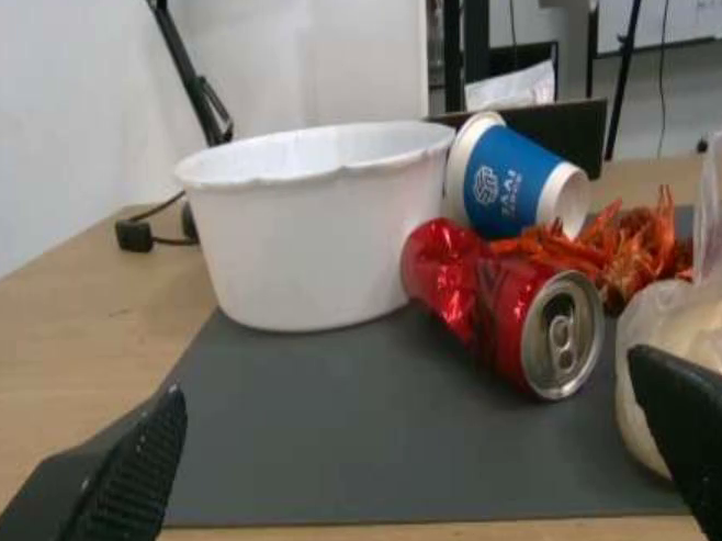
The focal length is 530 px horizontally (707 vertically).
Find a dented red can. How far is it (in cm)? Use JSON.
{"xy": [529, 316], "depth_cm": 26.8}
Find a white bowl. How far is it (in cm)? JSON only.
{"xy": [305, 214], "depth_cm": 34.6}
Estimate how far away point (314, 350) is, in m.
0.365
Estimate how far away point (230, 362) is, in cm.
36.7
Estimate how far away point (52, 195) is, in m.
0.885
